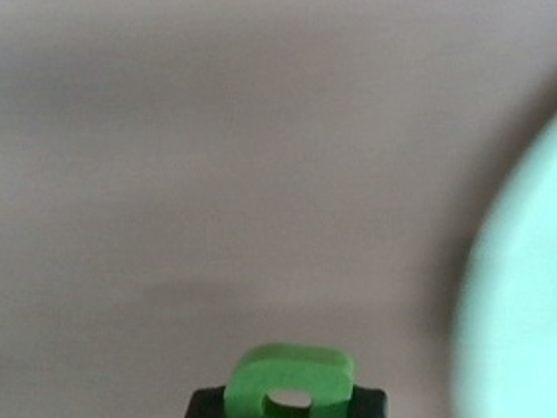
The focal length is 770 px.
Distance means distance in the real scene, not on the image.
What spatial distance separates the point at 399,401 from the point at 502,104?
3.69 inches

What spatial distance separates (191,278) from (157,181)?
30 millimetres

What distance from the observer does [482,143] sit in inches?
8.21

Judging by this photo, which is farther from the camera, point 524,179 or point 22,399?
point 22,399

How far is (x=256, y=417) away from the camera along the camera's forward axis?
15.0 cm

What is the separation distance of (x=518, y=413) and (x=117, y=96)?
0.469 ft

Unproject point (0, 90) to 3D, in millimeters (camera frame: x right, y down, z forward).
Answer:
(-77, -33, 218)

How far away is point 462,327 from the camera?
0.734 ft

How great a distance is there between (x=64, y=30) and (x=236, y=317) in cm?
9.5

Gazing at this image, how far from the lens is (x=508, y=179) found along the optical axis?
0.689 ft

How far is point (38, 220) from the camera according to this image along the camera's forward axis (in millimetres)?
227

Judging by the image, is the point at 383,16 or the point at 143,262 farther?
the point at 143,262

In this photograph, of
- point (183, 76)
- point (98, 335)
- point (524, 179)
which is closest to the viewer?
point (524, 179)

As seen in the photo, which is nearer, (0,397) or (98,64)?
(98,64)

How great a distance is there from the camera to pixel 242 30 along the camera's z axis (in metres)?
0.207

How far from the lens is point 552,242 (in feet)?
0.683

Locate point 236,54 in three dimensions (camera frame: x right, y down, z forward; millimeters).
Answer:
(-11, -42, 209)

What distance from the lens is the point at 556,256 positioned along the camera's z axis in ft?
0.689

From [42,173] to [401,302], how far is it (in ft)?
0.358

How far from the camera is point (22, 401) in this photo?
24.4 cm

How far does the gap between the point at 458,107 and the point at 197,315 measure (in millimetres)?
97

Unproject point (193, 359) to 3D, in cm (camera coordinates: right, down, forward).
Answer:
(-2.5, 4.4, 23.5)

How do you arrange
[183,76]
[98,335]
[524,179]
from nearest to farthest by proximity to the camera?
[524,179] → [183,76] → [98,335]
